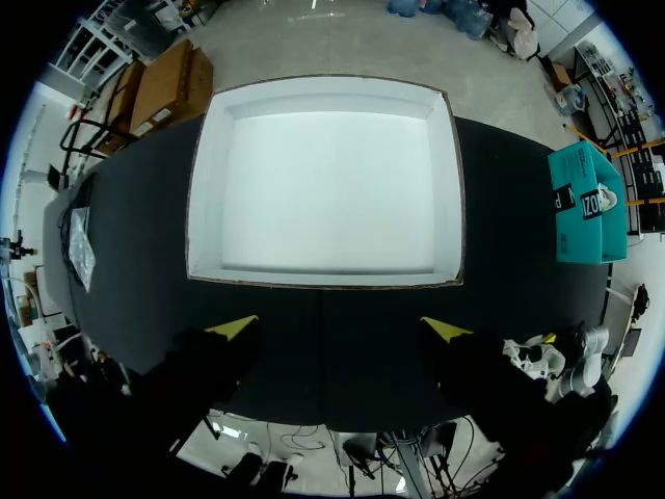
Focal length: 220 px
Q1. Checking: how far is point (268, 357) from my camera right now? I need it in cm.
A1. Approximately 35.9 cm.

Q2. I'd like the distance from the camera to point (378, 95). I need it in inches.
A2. I'd say 11.3 in.

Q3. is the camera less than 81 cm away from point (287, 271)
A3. Yes.

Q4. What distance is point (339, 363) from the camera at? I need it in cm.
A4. Roughly 35.8 cm.

